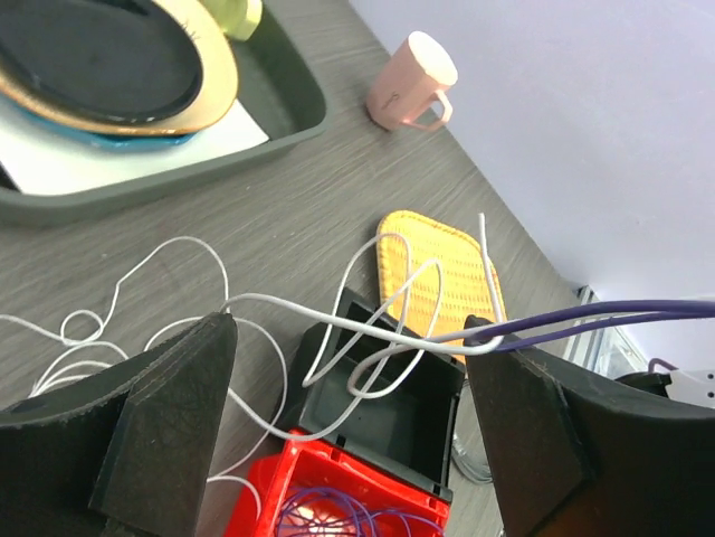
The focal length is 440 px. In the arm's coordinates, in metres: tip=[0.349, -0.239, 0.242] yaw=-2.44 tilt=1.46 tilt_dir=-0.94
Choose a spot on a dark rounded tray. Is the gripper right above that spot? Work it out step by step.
Dark rounded tray: at (113, 60)
Where the gripper would land: (178, 439)
Offset right in the image: about -0.123 m
Offset up in the image: about 0.261 m
Image right, in the arm's axes = (cos(yaw), sin(yaw)) = (cos(-2.44), sin(-2.44)) = (-0.764, -0.645)
Image up, in the arm's axes = (-sin(yaw), cos(yaw)) = (0.645, -0.764)
Move = offset right * image right + offset up * image up = -0.123 * (-0.764, -0.645) + 0.261 * (0.645, -0.764) = (0.262, -0.120) m
Target = tip + move = (0.349, -0.239) + (0.262, -0.120) = (0.611, -0.359) m
Distance to move = sqrt(0.262^2 + (-0.120)^2) = 0.288 m
Lined up (within 0.02 m)? 0.288 >= 0.02, so no
